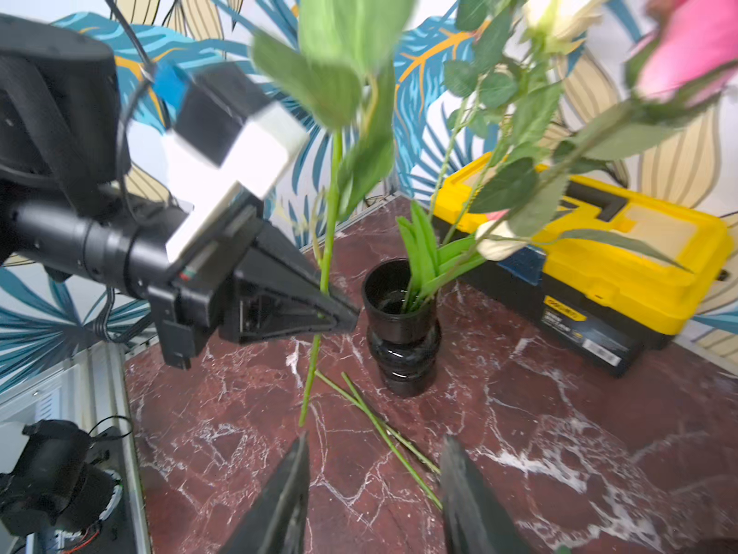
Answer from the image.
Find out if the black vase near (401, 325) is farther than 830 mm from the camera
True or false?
false
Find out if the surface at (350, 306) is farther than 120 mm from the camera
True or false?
true
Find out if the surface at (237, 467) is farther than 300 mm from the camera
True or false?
true
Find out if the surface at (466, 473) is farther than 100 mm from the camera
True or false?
false
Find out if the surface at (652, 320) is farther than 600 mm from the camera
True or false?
false
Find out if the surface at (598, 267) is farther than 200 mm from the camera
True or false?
true
